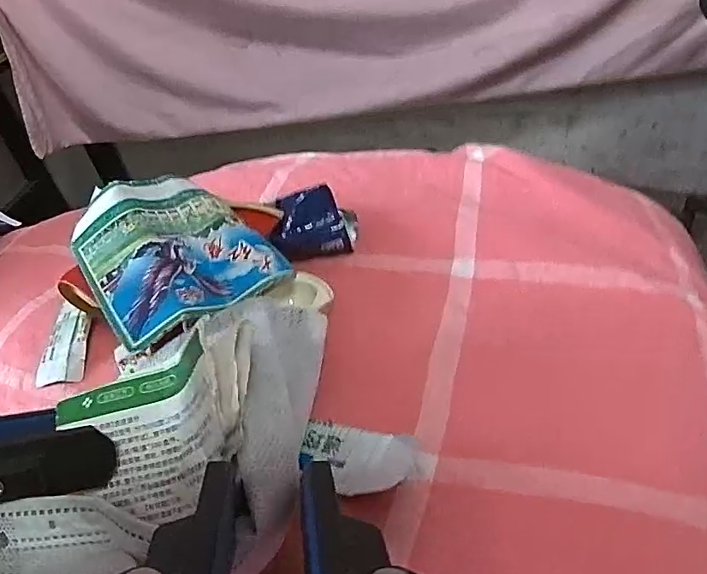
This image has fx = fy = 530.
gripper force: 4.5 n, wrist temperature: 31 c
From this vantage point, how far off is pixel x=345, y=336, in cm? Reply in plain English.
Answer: Somewhere near 19.6 centimeters.
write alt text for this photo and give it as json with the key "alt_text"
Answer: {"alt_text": "a gripper reaching toward a pile of colorful packets and wrappers on a pink cloth with white lines"}
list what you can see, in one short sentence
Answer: there's a pile of crumpled packets and wrappers, a pink cloth with white lines, a hanging pinkish cloth, and dark gripper jaws.
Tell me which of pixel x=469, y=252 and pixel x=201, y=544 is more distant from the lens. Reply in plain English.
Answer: Farther: pixel x=469, y=252
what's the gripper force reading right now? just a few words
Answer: 4.5 n
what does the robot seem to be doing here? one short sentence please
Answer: it seems to be picking up or sorting a pile of packets and wrappers on a cloth-covered surface.
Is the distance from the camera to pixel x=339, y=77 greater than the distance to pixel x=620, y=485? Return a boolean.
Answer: true
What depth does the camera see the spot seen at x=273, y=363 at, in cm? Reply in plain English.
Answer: It's about 13.7 centimeters away.
